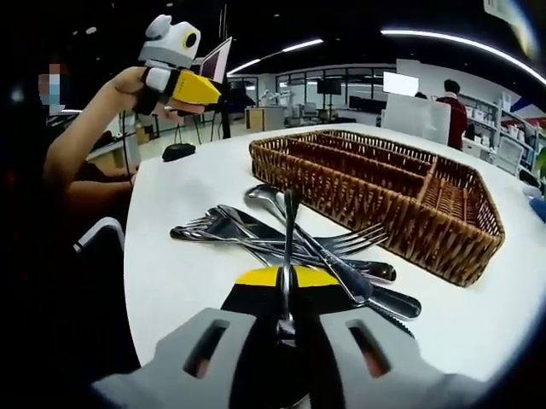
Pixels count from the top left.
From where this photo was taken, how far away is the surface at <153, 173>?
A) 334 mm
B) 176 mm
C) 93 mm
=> A) 334 mm
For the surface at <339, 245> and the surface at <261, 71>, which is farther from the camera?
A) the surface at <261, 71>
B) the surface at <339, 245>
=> A) the surface at <261, 71>
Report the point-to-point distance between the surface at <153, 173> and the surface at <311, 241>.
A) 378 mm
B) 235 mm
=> A) 378 mm
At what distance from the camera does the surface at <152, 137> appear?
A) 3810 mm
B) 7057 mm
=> A) 3810 mm
